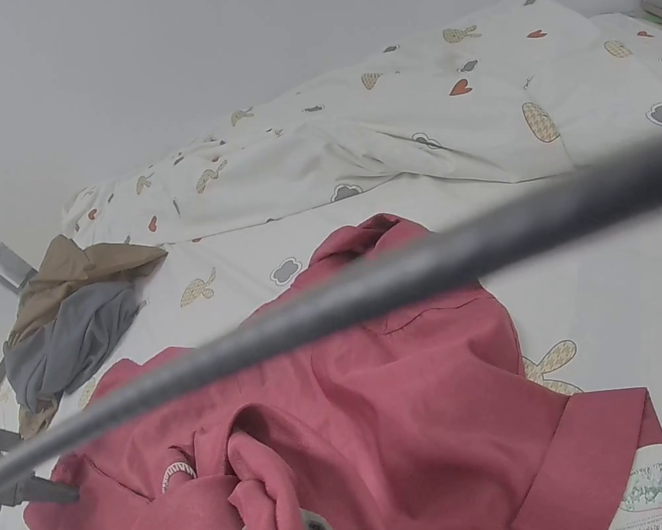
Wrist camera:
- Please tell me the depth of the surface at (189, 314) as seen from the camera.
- 0.485 m
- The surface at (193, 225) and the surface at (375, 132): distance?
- 0.431 m
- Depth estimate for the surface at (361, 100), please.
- 0.662 m
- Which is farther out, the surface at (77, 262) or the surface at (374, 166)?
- the surface at (77, 262)
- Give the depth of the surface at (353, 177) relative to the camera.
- 0.501 m
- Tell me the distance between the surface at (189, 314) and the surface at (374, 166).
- 0.339 m
